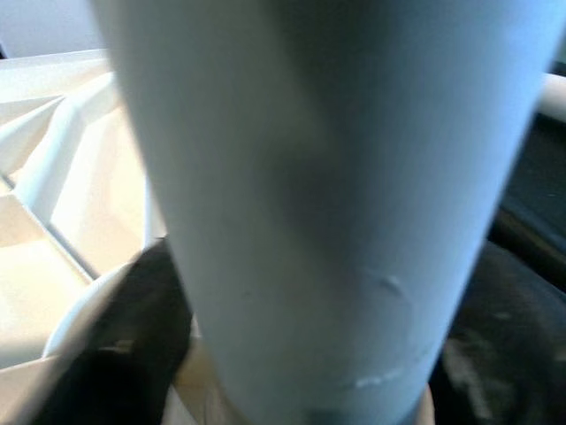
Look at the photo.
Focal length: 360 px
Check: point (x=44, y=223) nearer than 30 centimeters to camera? Yes.
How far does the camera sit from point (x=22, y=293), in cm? I'd say 15.8 centimeters.
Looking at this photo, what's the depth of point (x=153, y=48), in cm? 4.5 centimeters from the camera.
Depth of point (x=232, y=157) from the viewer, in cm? Somewhere near 4.6 centimeters.
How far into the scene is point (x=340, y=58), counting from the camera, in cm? Somewhere near 3.9 centimeters.
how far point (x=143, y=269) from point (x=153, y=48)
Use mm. Close to 40 millimeters.
